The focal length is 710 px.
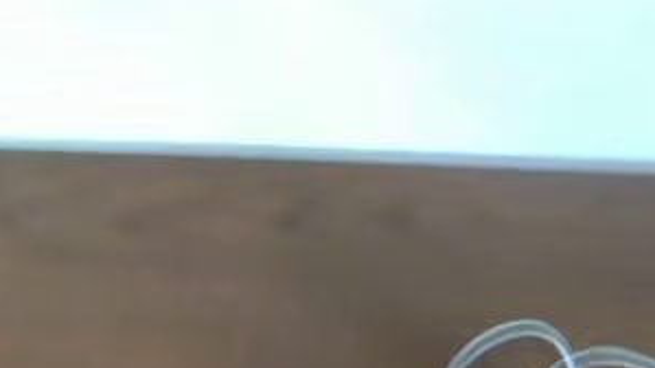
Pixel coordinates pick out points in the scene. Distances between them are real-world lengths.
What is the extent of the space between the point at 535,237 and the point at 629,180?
0.426 ft

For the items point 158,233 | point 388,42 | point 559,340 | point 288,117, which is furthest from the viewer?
point 288,117

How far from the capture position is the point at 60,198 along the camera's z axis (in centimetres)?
59.4

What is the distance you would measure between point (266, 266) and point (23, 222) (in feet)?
0.68

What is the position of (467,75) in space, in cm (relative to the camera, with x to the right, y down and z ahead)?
(11.5, -8.9, 63.2)

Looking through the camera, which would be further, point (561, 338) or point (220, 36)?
point (220, 36)

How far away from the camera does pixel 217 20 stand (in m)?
0.59

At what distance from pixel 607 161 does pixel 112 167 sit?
45.0cm

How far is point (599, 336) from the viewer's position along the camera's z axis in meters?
0.53

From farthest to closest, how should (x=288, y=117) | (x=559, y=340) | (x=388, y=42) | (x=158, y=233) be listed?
(x=288, y=117) > (x=388, y=42) > (x=158, y=233) > (x=559, y=340)

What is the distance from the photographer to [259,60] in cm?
61.5

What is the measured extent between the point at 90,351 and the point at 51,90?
265 mm

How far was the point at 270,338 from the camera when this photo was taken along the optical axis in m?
0.50

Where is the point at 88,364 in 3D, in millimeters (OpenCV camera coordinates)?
(-165, 124, 466)

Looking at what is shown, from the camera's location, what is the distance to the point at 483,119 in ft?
2.16

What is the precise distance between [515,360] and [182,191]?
30.2 cm

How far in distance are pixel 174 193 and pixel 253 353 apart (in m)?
0.18

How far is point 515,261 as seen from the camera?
585 millimetres

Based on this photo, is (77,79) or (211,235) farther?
(77,79)

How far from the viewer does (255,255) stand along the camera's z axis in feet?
1.84

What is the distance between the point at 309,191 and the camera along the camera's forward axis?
2.060 feet

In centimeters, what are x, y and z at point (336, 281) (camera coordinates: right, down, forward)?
(0.6, 7.5, 55.0)
